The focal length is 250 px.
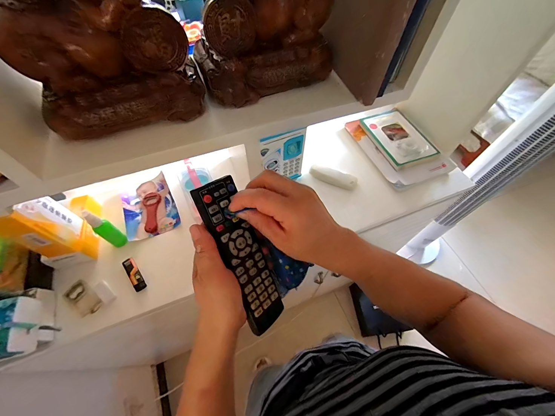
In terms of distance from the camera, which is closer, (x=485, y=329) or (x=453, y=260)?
(x=485, y=329)

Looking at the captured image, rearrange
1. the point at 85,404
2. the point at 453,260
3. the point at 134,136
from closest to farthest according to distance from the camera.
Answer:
the point at 134,136
the point at 85,404
the point at 453,260

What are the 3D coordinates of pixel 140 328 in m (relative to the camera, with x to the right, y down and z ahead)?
(-0.613, 0.539, 1.101)

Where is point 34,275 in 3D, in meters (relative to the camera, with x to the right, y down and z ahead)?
(-0.498, 0.138, 0.501)

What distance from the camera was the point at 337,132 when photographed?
774mm

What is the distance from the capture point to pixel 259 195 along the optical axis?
22.6 cm

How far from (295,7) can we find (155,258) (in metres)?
0.546

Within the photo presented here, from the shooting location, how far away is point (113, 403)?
0.763 meters

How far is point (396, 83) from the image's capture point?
0.416 metres

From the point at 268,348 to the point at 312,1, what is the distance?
5.442 ft

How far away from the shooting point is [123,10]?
0.263 metres

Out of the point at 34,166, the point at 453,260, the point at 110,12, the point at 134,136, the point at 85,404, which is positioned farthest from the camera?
the point at 453,260

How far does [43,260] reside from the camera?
1.680 ft

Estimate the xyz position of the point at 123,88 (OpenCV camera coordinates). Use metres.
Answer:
(-0.203, -0.158, 0.324)

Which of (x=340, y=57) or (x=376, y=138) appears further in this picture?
(x=376, y=138)

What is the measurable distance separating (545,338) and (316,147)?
2.044ft

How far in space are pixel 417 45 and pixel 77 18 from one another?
441mm

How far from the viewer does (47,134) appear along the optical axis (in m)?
0.337

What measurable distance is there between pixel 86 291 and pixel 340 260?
21.58 inches

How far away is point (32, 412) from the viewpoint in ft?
1.797

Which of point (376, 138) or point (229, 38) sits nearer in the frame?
point (229, 38)

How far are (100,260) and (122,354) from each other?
729 mm

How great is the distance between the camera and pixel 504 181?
1329 millimetres
